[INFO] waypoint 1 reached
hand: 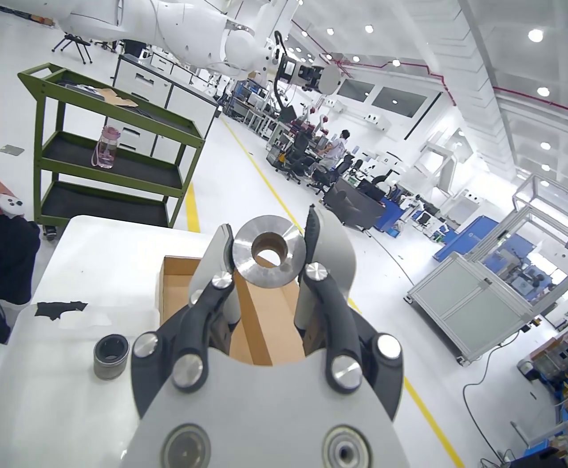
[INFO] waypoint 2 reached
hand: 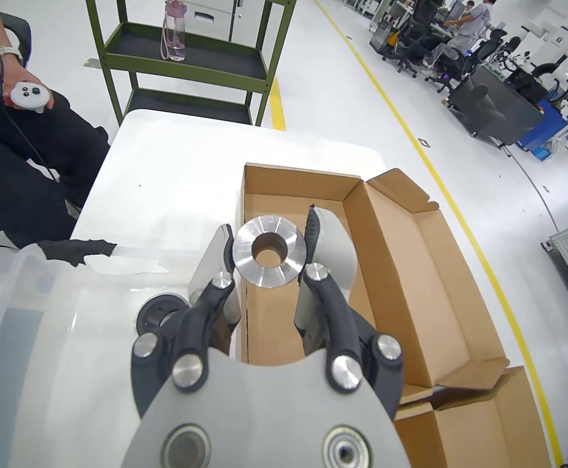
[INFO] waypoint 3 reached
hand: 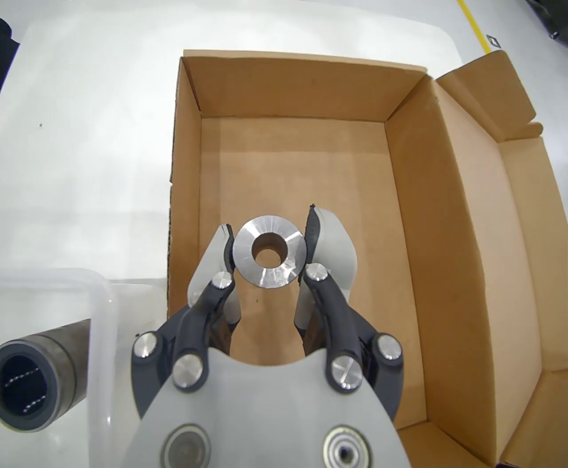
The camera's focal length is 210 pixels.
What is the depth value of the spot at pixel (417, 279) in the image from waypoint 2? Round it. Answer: 1 foot
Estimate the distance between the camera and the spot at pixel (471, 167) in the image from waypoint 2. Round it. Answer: 6 feet
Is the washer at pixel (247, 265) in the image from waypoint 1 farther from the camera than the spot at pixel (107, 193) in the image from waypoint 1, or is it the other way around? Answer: the spot at pixel (107, 193) in the image from waypoint 1
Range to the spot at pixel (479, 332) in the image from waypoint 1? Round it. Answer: 6 feet
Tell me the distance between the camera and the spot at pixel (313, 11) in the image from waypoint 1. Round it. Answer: 16 feet
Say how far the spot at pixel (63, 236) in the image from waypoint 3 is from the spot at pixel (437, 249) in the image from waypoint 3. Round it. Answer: 1 foot
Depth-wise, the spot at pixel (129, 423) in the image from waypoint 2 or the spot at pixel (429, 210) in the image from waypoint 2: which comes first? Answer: the spot at pixel (129, 423) in the image from waypoint 2
